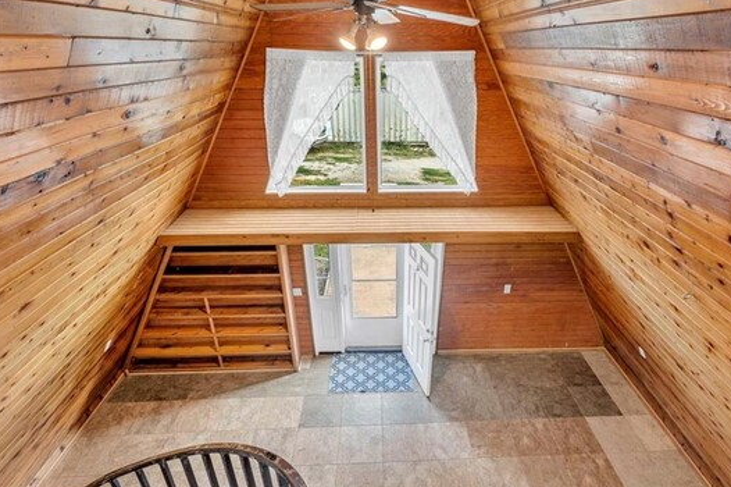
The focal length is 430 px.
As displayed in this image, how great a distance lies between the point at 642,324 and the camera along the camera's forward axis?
3171 mm

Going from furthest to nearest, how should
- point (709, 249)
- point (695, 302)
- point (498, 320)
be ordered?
point (498, 320) → point (695, 302) → point (709, 249)

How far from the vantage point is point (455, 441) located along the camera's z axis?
3656 millimetres

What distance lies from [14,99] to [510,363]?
456 centimetres

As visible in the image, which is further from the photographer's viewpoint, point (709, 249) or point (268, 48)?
point (268, 48)

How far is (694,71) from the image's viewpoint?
3.96 feet

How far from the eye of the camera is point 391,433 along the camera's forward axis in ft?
12.4

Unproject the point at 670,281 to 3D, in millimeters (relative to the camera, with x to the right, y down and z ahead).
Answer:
(1658, 208, 2207)

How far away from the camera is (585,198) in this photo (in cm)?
278

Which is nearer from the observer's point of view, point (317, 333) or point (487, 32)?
point (487, 32)

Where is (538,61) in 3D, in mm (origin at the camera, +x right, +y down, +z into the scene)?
(933, -971, 2278)

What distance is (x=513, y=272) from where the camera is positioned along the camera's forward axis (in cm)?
433

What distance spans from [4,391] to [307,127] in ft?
8.07

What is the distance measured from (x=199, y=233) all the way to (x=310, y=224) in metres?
0.88

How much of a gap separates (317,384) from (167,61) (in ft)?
11.2

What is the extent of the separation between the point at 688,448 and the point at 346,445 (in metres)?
2.83

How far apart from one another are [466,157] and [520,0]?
1557 mm

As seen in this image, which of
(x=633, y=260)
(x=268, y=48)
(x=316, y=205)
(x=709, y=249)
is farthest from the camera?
(x=316, y=205)

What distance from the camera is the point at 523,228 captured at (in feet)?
11.3

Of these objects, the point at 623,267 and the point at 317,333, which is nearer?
the point at 623,267

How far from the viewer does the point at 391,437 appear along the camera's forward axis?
3.73m

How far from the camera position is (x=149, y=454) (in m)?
3.75

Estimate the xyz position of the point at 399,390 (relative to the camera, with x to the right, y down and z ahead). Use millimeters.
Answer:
(358, 1516, 4338)
